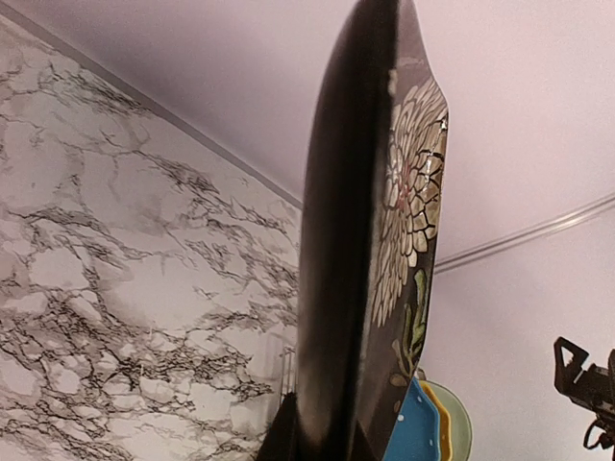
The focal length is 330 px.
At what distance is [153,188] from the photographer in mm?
344

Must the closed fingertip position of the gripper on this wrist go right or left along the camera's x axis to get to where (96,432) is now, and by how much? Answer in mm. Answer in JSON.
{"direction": "left", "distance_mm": 187}

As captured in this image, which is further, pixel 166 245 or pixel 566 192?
pixel 566 192

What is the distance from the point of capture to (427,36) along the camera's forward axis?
340 millimetres

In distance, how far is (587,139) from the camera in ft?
1.574

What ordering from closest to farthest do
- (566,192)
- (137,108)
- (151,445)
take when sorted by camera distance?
1. (151,445)
2. (137,108)
3. (566,192)

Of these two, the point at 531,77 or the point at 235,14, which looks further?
the point at 531,77

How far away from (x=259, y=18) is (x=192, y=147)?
7.75 inches

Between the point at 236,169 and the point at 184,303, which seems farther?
the point at 236,169

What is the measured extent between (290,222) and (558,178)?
23.94 inches

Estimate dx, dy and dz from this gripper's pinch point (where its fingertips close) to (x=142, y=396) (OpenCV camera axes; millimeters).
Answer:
(-162, 96, 159)

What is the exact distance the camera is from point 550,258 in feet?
2.368

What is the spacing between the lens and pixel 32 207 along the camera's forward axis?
0.218 metres

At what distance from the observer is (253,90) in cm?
40.6

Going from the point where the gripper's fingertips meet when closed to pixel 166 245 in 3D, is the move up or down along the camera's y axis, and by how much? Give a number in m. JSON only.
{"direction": "up", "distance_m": 0.044}

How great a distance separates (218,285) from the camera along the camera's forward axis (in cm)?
38.2

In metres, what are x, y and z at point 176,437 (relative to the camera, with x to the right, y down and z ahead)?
(-0.135, 0.197, 0.259)

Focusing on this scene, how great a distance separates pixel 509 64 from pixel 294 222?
436 millimetres

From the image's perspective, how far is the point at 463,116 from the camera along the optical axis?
17.90 inches

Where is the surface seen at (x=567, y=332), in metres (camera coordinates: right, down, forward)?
(0.643, 0.241, 0.622)

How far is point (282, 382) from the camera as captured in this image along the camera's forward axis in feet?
1.332

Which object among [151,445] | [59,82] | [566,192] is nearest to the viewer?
[151,445]

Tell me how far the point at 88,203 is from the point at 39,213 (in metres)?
0.055

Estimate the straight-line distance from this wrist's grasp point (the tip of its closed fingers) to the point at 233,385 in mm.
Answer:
293

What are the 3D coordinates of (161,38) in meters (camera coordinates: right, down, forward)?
(-0.186, -0.244, 0.318)

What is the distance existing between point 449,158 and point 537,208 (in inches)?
14.51

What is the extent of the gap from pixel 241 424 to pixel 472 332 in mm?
692
